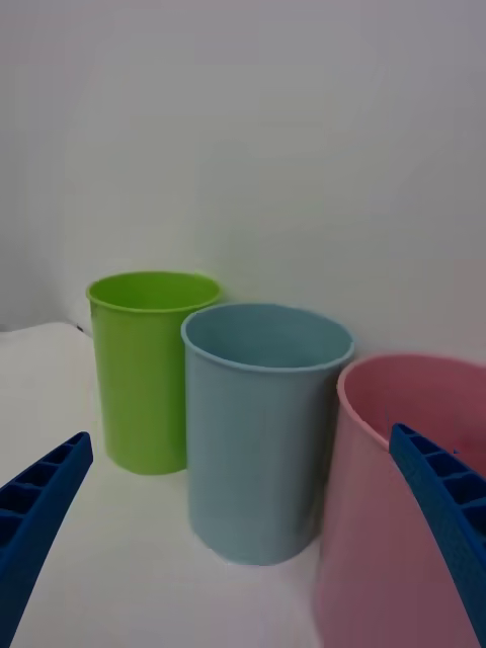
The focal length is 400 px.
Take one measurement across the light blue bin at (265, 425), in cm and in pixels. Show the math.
True span ≈ 26.7 cm
Edges: (267, 304), (267, 565)
Span in pixels = 565 − 304 = 261 px
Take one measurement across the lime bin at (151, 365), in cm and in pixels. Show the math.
True span ≈ 26.6 cm
Edges: (155, 271), (155, 474)
Span in pixels = 474 − 271 = 203 px
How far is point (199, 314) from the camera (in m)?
0.409
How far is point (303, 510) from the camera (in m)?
0.379
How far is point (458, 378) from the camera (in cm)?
33.2
